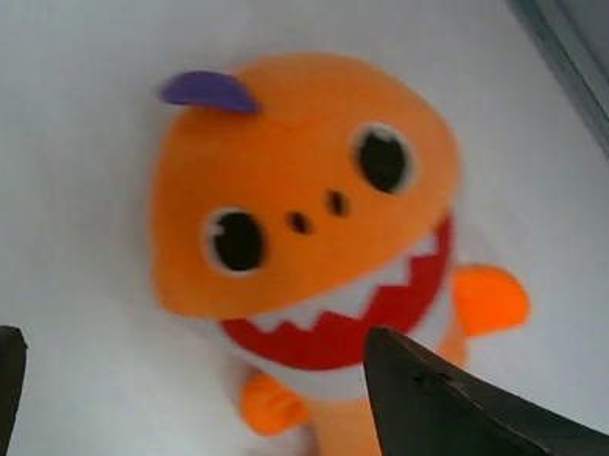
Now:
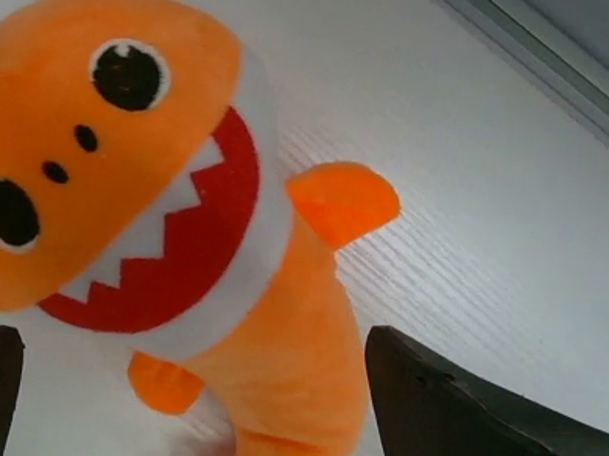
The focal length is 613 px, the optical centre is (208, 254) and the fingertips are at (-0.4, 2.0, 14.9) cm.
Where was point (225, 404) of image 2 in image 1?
[321, 442]
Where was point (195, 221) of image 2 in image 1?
[397, 297]
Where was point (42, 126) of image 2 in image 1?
[298, 180]
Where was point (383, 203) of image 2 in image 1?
[518, 309]
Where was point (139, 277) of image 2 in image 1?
[331, 329]
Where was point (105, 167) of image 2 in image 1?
[342, 231]
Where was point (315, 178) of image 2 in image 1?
[472, 275]
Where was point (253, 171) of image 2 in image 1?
[444, 264]
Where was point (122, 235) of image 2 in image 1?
[333, 291]
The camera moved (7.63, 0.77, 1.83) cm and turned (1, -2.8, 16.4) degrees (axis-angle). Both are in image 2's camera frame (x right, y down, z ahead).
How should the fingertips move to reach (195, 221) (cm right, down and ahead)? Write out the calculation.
Match in image 1: (397, 297)
Lens distortion: small
With the camera's turn undone = (397, 297) rotated by (-1, 2.8, -16.4) degrees = (436, 248)
Shift in x = 436 − 195 = 241 px
Pixels from centre = 436 − 208 = 228 px
Depth = (focal length × move right − pixels from centre × move ahead) / shift = (613 × 7.63 − 228 × 1.83) / 241 = (4677.19 − 417.24) / 241 = 4259.95 / 241 = 17.7 cm
Right of the camera = (x − centre x) × depth / focal length = (195 − 208) × 17.7 / 613 = -0.4 cm
Down from the camera = (y − centre y) × depth / focal length = (221 − 254) × 17.7 / 613 = -1.0 cm
Offset = (right, down, depth) − fingertips = (-0.4, -1.0, 17.7) − (-0.4, 2.0, 14.9) = (0.0, -3.0, 2.8) cm
Between the fingers? no
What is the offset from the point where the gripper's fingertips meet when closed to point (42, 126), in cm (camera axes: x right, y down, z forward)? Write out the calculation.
Match in image 1: (298, 180)
Lens distortion: small
With the camera's turn undone = (298, 180) rotated by (-1, 2.8, -16.4) degrees = (305, 163)
Shift in x = 305 − 42 = 263 px
Pixels from centre = 305 − 208 = 97 px
Depth = (focal length × move right − pixels from centre × move ahead) / shift = (613 × 7.63 − 97 × 1.83) / 263 = (4677.19 − 177.51) / 263 = 4499.68 / 263 = 17.1 cm
Right of the camera = (x − centre x) × depth / focal length = (42 − 208) × 17.1 / 613 = -4.6 cm
Down from the camera = (y − centre y) × depth / focal length = (126 − 254) × 17.1 / 613 = -3.6 cm
Offset = (right, down, depth) − fingertips = (-4.6, -3.6, 17.1) − (-0.4, 2.0, 14.9) = (-4.2, -5.6, 2.2) cm
Between the fingers? no
